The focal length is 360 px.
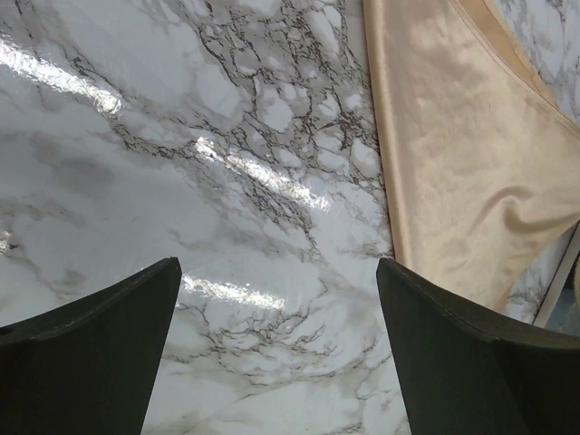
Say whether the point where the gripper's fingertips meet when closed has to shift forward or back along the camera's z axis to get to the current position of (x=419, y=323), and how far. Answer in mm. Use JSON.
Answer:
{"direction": "back", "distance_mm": 47}

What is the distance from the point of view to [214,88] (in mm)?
220

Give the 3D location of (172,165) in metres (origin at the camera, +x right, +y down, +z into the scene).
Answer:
(-0.074, -0.035, 0.219)

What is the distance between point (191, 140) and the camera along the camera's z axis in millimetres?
221

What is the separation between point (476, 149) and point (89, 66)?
1.173 ft

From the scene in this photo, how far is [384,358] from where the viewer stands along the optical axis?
0.382 metres

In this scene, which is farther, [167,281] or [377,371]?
[377,371]

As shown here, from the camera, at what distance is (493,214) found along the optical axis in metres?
0.424

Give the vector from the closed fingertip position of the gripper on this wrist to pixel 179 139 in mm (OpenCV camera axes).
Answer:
(-63, -69, 68)

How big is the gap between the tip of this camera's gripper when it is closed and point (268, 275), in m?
0.130

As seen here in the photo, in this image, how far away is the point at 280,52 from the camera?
23.6 cm

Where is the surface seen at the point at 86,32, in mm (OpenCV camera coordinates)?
(-106, -97, 180)

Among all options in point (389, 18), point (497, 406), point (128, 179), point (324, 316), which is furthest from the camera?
point (324, 316)

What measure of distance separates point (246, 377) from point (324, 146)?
19.7 centimetres

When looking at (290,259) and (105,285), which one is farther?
(290,259)

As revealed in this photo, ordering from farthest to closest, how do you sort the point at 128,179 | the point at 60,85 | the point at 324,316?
the point at 324,316 > the point at 128,179 > the point at 60,85

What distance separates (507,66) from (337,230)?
262 mm

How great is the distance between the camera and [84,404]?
0.271ft

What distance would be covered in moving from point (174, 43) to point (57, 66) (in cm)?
6.2

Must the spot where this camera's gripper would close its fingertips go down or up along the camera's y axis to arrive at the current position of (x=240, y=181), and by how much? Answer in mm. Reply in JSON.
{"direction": "up", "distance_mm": 46}

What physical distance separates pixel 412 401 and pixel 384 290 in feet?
0.140

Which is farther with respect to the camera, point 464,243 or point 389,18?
point 464,243

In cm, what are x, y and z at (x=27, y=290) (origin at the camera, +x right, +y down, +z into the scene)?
(-14.7, 3.8, 19.4)

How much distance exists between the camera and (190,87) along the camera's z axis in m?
0.213

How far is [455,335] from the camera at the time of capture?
0.260 ft

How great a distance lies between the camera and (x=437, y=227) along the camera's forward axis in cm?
37.2

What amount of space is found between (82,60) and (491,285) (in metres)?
0.497
